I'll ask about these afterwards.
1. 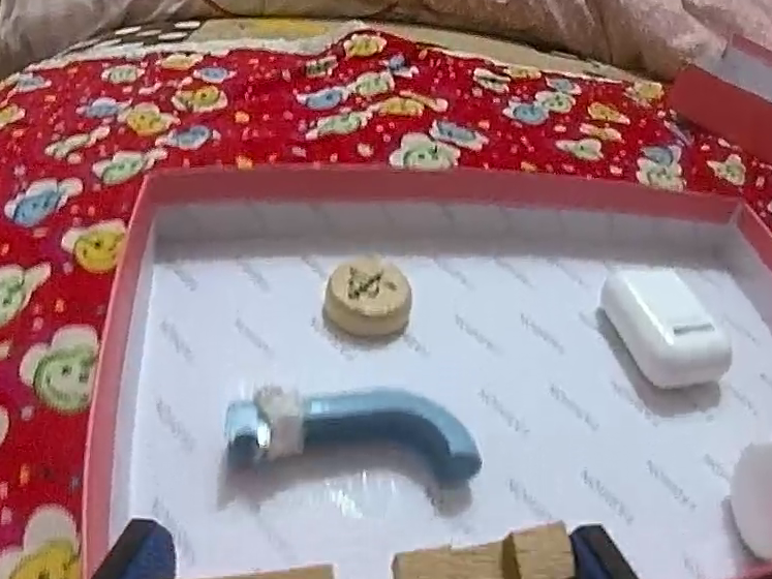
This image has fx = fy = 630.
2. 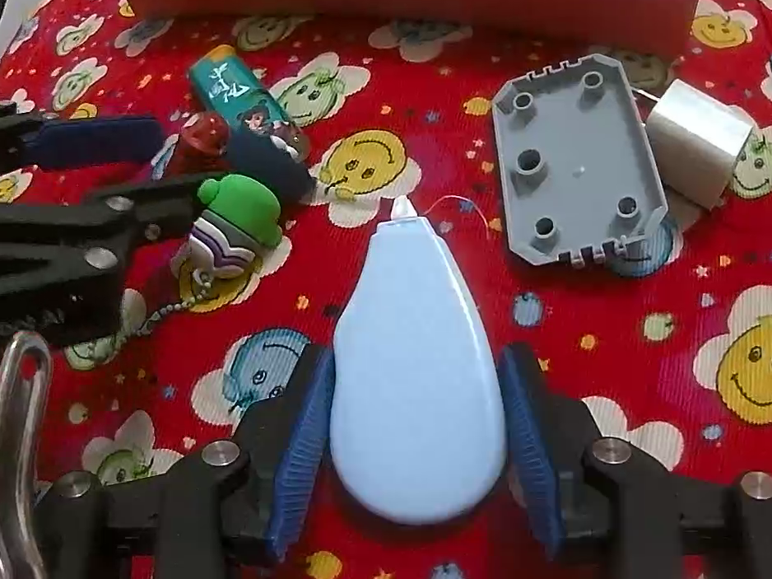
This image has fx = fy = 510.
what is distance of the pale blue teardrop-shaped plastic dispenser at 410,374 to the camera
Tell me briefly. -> Around 0.111 meters.
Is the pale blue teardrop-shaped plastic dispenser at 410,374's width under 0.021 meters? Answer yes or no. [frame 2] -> No
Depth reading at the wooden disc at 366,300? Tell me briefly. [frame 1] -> 0.219 meters from the camera.
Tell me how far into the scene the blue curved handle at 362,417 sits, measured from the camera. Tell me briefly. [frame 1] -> Close to 0.181 meters.
